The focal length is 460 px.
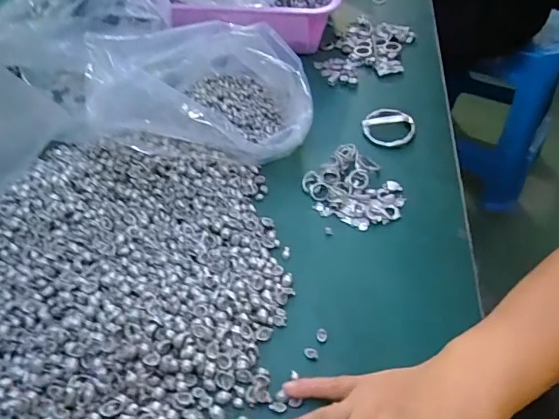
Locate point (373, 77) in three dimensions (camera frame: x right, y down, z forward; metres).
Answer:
(0.126, -0.178, 0.619)

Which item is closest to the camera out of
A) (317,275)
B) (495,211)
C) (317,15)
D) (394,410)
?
(394,410)

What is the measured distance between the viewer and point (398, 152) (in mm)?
521

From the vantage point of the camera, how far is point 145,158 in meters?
0.499

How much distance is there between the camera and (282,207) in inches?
18.72

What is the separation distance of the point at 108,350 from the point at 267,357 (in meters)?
0.124

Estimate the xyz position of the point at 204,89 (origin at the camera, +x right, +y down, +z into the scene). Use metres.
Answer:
(-0.092, -0.148, 0.559)

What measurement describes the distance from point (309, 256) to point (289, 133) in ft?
0.454

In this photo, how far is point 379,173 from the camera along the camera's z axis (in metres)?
0.493

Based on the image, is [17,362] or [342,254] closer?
[17,362]

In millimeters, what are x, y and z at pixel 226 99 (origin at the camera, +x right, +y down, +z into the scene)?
(-61, -128, 531)

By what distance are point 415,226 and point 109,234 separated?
0.977 feet

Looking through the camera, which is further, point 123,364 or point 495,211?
point 495,211

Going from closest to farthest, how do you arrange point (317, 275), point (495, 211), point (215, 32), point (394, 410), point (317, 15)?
point (394, 410), point (317, 275), point (215, 32), point (317, 15), point (495, 211)

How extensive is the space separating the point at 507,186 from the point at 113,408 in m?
1.293

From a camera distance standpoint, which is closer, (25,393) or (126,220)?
(25,393)

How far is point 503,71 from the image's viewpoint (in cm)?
108.3

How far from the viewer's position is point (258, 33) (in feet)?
1.656

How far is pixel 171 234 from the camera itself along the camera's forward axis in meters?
0.451

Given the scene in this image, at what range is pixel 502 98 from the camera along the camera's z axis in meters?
1.356

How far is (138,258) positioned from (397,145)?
0.310 meters

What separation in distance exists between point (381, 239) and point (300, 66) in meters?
0.210

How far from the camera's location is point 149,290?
39.2 cm
